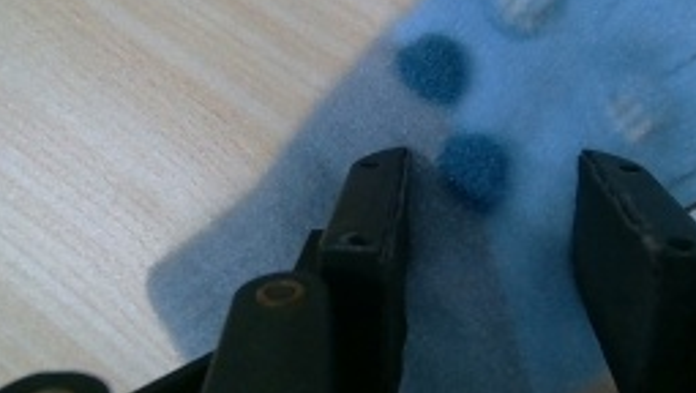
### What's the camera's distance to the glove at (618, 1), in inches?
~4.0 in

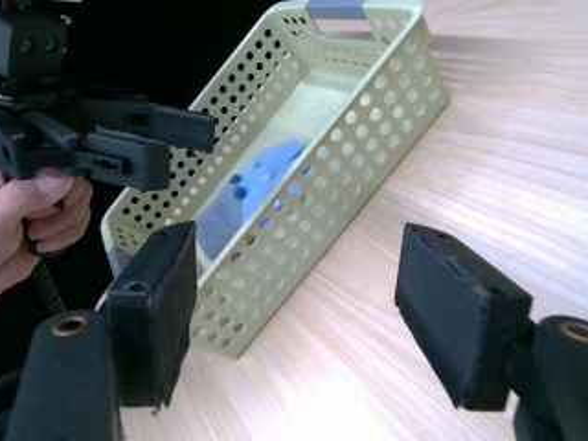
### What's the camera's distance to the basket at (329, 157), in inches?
~10.7 in

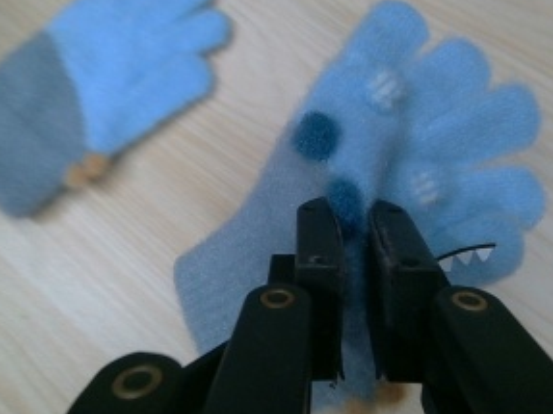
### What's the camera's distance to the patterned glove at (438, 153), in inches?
~3.9 in

